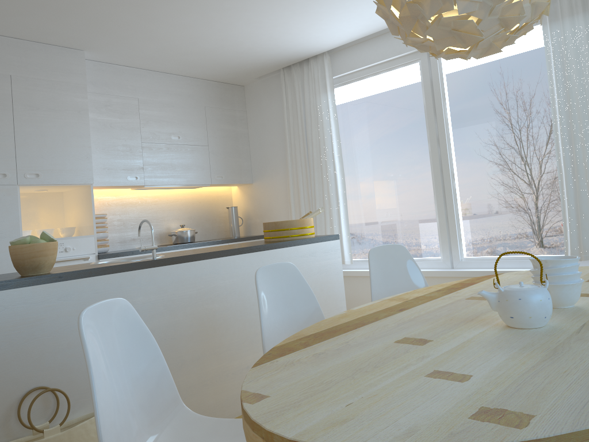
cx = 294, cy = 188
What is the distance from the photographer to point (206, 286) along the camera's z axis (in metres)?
2.85

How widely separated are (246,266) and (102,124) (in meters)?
2.38

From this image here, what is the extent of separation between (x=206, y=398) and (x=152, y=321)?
557mm

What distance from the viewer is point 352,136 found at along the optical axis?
5046 mm

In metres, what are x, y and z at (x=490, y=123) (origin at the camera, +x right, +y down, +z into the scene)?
(1.59, -0.53, 4.11)

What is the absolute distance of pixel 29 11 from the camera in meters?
3.54

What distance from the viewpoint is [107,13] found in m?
3.69

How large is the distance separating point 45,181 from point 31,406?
7.84 ft

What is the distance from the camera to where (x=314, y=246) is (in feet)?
11.7

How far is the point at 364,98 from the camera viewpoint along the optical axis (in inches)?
194

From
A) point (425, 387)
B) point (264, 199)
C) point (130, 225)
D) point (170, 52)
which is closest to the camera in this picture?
point (425, 387)

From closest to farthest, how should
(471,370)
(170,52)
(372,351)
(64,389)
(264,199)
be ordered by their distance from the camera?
(471,370)
(372,351)
(64,389)
(170,52)
(264,199)

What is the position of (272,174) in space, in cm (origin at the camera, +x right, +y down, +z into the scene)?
(-25, -16, 569)

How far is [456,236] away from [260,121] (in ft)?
8.53

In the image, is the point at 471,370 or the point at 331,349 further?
the point at 331,349

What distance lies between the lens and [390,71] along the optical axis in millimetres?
4732

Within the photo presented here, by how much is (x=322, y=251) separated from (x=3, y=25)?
285 centimetres

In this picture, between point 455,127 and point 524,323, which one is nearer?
point 524,323

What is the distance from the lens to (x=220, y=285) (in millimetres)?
2919

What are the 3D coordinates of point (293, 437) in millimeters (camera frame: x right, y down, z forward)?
(-1, 414, 848)

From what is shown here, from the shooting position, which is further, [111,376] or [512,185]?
[512,185]

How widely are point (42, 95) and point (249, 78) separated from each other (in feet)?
7.42

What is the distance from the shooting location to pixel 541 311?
4.53 feet
